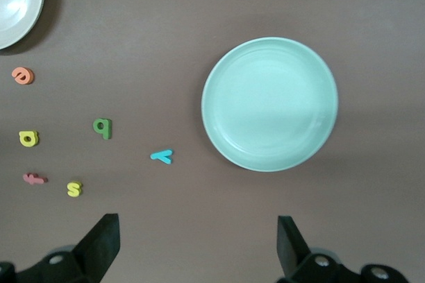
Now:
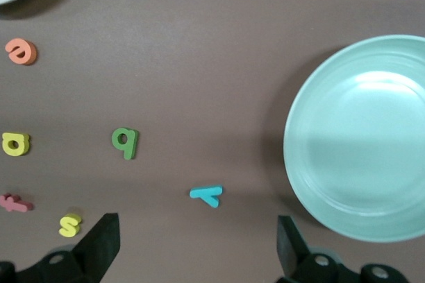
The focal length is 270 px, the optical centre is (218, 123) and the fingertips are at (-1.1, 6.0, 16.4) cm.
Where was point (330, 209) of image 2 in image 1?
[242, 155]
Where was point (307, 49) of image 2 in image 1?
[213, 51]
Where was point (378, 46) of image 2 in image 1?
[256, 45]
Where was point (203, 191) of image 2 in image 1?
[159, 153]
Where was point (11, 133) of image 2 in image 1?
[25, 131]
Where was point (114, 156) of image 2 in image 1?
[96, 138]
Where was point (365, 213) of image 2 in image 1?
[268, 155]
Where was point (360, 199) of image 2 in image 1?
[264, 146]
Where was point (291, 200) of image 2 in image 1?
[218, 153]
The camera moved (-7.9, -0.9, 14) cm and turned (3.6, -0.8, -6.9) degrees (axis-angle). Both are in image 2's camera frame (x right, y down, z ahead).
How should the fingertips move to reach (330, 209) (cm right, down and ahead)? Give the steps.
Same point in image 1: (242, 155)
Lens distortion: small
With the camera's turn undone = (242, 155) rotated by (-3.6, 0.8, 6.9) degrees = (241, 175)
Parallax in x = 241 - 330 = -89 px
Pixels from centre = 241 - 218 = 23 px
Depth = (focal length * move right - pixels from centre * move ahead) / parallax = (270 * (-7.9) - 23 * 14) / (-89) = (-2133 - 322) / (-89) = -2455 / (-89) = 27.6 cm
Right of the camera = (x - centre x) * depth / focal length = (330 - 218) * 27.6 / 270 = 11.4 cm
Down from the camera = (y - centre y) * depth / focal length = (209 - 123) * 27.6 / 270 = 8.8 cm
From the fingertips = (right, down, depth) - fingertips = (11.4, 8.8, 27.6) - (-1.1, 6.0, 16.4) = (12.5, 2.8, 11.2) cm
If I closed now, would that point be between the fingertips? no
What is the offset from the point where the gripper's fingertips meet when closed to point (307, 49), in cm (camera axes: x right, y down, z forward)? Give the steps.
Same point in image 1: (213, 51)
Lens distortion: small
With the camera's turn undone = (213, 51) rotated by (-3.6, 0.8, 6.9) degrees = (224, 69)
Parallax in x = 224 - 307 = -83 px
Pixels from centre = 224 - 218 = 6 px
Depth = (focal length * move right - pixels from centre * move ahead) / parallax = (270 * (-7.9) - 6 * 14) / (-83) = (-2133 - 84) / (-83) = -2217 / (-83) = 26.7 cm
Right of the camera ~ 8.9 cm
Down from the camera ~ -7.4 cm
From the fingertips = (right, down, depth) - fingertips = (8.9, -7.4, 26.7) - (-1.1, 6.0, 16.4) = (10.0, -13.4, 10.3) cm
If I closed now, would that point be between the fingertips? no
